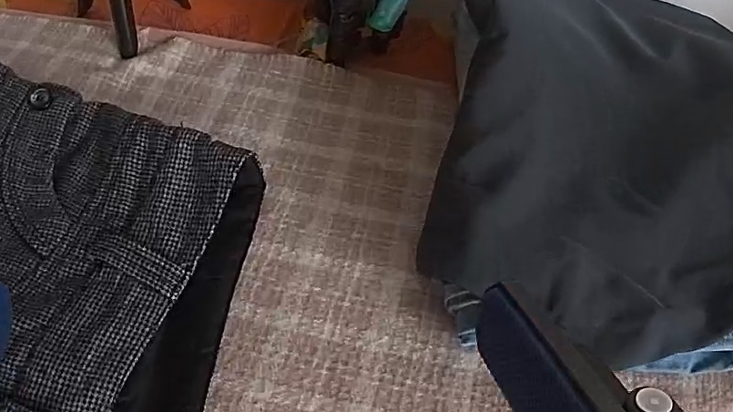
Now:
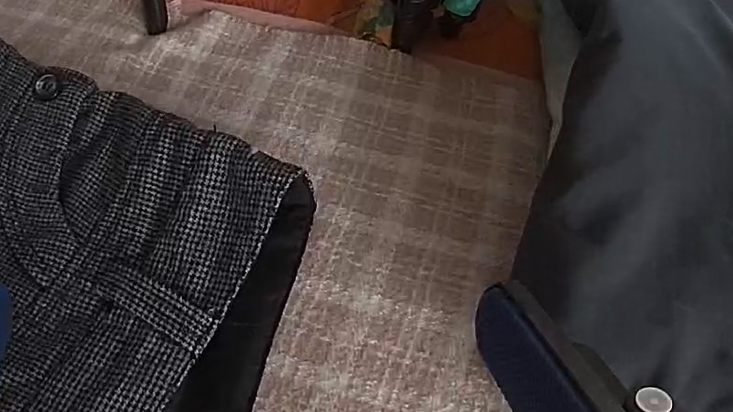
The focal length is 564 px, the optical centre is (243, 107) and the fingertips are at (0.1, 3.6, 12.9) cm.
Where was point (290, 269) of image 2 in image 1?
[246, 235]
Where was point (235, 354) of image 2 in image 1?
[205, 299]
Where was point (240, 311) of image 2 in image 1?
[207, 266]
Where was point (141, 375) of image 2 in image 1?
[129, 317]
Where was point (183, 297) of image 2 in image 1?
[161, 255]
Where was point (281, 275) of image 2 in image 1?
[240, 239]
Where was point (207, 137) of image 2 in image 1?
[176, 131]
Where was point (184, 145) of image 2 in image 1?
[157, 138]
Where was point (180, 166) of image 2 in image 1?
[154, 155]
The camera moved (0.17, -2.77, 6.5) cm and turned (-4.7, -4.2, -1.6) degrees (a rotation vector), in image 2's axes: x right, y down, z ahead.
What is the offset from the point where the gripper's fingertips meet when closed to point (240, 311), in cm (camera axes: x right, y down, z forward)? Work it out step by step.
Same point in image 1: (207, 266)
Lens distortion: small
Corrected for the turn = (207, 266) rotated by (4.7, 4.2, 1.6) degrees = (245, 216)
Parallax in y = 216 - 311 = -95 px
Pixels from centre = 216 - 107 = 109 px
Depth = (focal length × move down - pixels from centre × move ahead) / parallax = (564 × (-2.77) - 109 × 6.5) / (-95) = (-1562.28 - 708.5) / (-95) = -2270.78 / (-95) = 23.9 cm
Right of the camera ≈ -0.1 cm
Down from the camera ≈ 9.0 cm
Offset = (right, down, depth) - fingertips = (-0.1, 9.0, 23.9) - (0.1, 3.6, 12.9) = (-0.2, 5.4, 11.0) cm
Is that point where the fingertips would close? no
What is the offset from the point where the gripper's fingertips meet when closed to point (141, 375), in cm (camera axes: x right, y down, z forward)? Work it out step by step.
Same point in image 1: (129, 317)
Lens distortion: too large to triangulate
Depth ≈ 20.4 cm
Right of the camera ≈ -4.0 cm
Down from the camera ≈ 10.7 cm
Offset = (right, down, depth) - fingertips = (-4.0, 10.7, 20.4) - (0.1, 3.6, 12.9) = (-4.1, 7.1, 7.5) cm
Is that point where the fingertips would close? no
